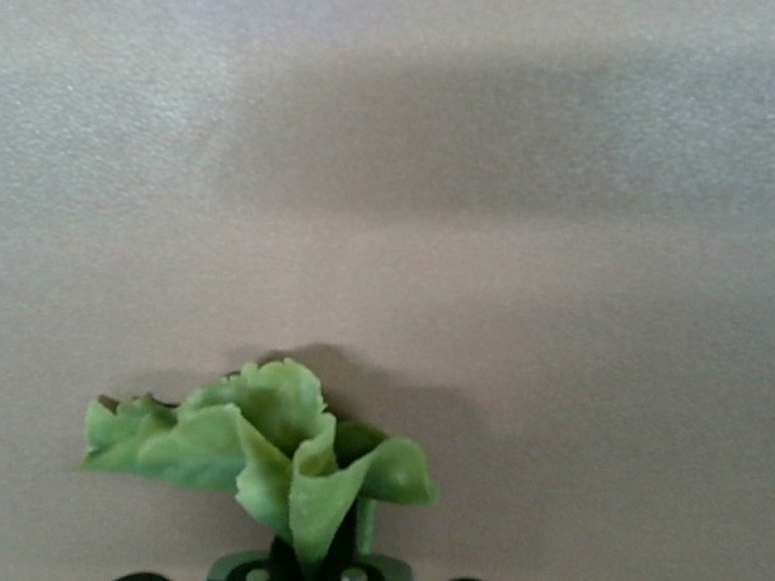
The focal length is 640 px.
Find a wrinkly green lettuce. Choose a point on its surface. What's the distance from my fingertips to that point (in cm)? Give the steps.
Where the fingertips would meet: pixel (321, 547), depth ≈ 16.4 cm
Wrinkly green lettuce: pixel (259, 438), depth ≈ 13.5 cm
Forward = object depth - fingertip depth = 13.5 - 16.4 = -2.9 cm
Right of the fingertips ≈ -1.1 cm
Down from the fingertips ≈ -3.4 cm
Straight-line distance = sqrt(forward^2 + right^2 + down^2) = sqrt((-2.9)^2 + (-1.1)^2 + (-3.4)^2) = 4.6 cm
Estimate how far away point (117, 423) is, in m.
0.15
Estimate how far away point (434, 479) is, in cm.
15.8
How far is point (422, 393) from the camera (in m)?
0.15
